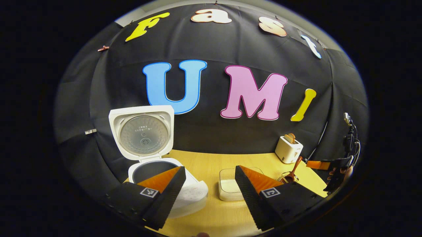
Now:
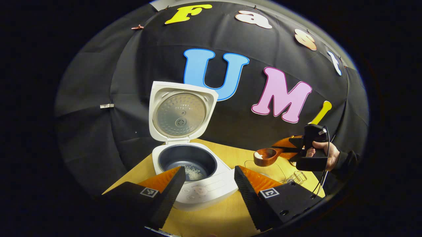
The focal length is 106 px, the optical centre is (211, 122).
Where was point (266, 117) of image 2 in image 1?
[240, 119]
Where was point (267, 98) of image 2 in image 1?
[236, 99]
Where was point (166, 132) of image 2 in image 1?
[136, 152]
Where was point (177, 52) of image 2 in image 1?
[137, 70]
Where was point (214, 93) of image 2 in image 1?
[169, 109]
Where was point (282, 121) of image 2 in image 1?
[259, 120]
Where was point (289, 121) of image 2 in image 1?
[268, 119]
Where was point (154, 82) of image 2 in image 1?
[111, 111]
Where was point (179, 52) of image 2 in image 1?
[138, 70]
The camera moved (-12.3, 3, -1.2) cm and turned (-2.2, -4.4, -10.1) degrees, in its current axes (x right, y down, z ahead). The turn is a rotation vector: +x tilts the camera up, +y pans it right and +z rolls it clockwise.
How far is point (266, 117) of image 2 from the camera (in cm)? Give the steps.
Match in image 1: (240, 119)
Lens distortion: too large to triangulate
Depth by eye ~ 56.5 cm
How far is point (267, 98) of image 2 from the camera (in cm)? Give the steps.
Match in image 1: (236, 99)
Lens distortion: too large to triangulate
Depth by eye ~ 50.4 cm
